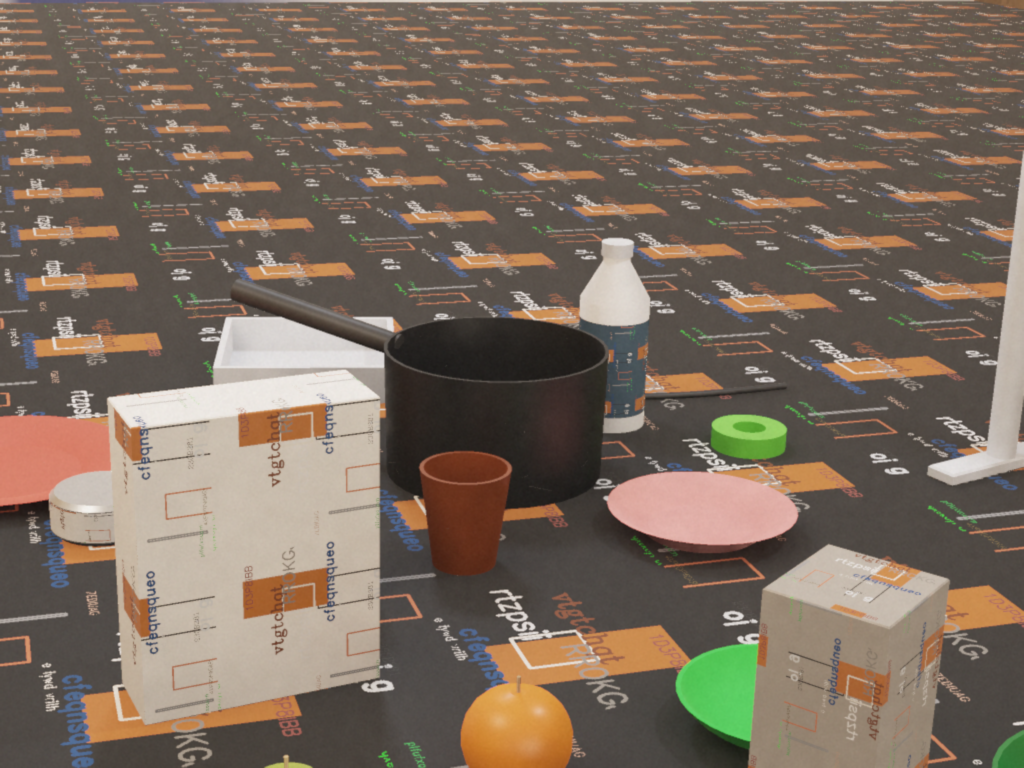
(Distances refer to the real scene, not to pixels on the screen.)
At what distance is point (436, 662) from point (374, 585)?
8.5 cm

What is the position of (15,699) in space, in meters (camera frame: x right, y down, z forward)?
(-0.325, 0.207, 1.086)

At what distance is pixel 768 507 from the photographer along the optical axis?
139.9cm

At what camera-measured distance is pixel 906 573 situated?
84.4 cm

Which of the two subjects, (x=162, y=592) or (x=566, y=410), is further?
(x=566, y=410)

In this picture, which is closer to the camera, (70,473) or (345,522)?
(345,522)

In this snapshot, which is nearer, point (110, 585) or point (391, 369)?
point (110, 585)

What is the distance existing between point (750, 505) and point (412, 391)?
30.4cm

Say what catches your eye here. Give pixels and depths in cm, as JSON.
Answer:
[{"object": "pot", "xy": [476, 412], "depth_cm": 138.6}, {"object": "cup", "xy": [464, 509], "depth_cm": 126.0}]

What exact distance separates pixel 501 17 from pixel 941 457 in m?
3.954

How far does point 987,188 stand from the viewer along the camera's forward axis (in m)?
2.819

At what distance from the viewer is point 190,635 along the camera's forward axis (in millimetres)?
1053

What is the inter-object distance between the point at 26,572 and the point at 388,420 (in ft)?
1.126

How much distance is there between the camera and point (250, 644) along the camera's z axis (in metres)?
1.074

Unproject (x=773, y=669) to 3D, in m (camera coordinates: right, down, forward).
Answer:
(0.131, 0.143, 0.831)

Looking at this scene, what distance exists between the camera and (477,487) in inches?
49.34

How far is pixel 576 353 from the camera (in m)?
1.536

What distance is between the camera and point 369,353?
1819mm
